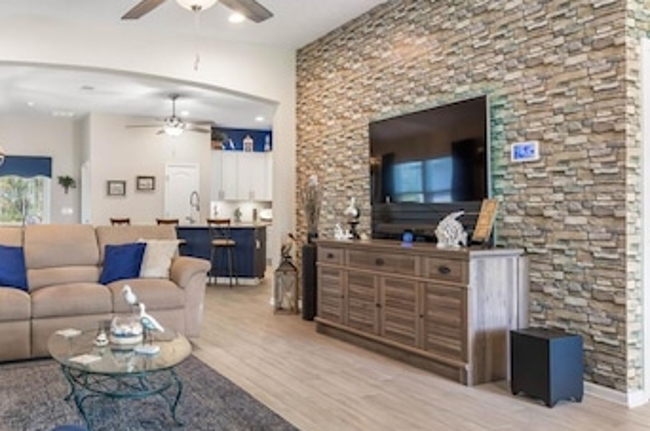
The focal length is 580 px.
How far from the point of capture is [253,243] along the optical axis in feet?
29.5

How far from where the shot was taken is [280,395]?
11.9 feet

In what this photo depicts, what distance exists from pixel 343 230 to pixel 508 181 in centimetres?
191

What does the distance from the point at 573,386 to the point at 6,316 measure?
12.5 feet

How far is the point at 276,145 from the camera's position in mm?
6894

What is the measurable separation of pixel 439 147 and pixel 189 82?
294 centimetres

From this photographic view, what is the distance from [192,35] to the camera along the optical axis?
617 centimetres

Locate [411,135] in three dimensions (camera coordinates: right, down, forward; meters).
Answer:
(0.71, -0.69, 5.14)

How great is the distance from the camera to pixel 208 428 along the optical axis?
3.00 metres

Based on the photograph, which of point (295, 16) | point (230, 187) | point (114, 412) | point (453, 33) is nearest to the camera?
point (114, 412)

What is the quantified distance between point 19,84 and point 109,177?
2.70 metres

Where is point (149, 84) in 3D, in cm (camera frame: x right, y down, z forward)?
(-243, -181, 762)

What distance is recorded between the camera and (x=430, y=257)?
4280 mm

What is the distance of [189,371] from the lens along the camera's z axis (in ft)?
13.2

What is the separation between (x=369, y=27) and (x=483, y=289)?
296 centimetres

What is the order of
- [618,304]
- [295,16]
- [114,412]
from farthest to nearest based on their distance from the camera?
[295,16] → [618,304] → [114,412]

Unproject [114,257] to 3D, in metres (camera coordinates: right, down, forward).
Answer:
(-1.87, 0.37, 4.89)

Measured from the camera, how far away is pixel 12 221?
11054 mm

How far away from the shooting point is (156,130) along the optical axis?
10625 millimetres

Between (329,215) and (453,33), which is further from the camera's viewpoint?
(329,215)

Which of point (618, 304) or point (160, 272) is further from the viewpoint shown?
point (160, 272)

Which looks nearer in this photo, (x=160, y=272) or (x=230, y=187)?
(x=160, y=272)

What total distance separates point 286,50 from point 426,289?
3.77 meters
